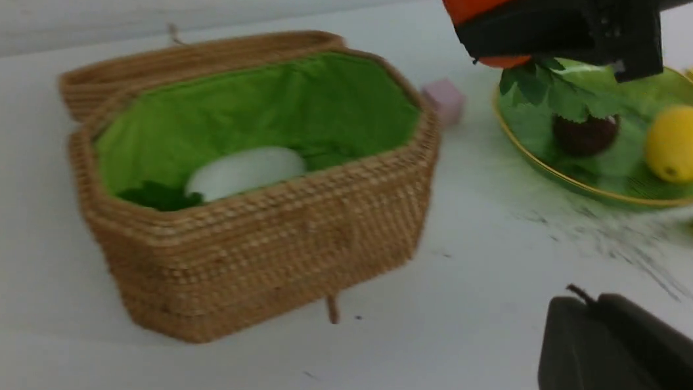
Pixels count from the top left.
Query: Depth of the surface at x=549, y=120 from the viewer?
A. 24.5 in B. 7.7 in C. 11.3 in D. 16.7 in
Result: A. 24.5 in
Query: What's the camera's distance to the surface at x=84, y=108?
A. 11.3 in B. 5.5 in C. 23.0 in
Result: C. 23.0 in
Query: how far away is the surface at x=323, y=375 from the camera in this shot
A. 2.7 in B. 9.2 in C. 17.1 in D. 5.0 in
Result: C. 17.1 in
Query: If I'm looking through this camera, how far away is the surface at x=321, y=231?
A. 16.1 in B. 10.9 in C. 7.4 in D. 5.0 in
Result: A. 16.1 in
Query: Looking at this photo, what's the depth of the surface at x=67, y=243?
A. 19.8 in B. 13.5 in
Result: A. 19.8 in
